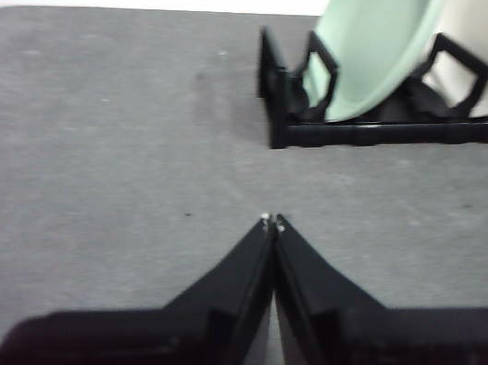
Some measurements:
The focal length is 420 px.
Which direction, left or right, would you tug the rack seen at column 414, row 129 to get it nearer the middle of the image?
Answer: left
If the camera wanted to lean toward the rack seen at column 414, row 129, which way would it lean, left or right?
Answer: right
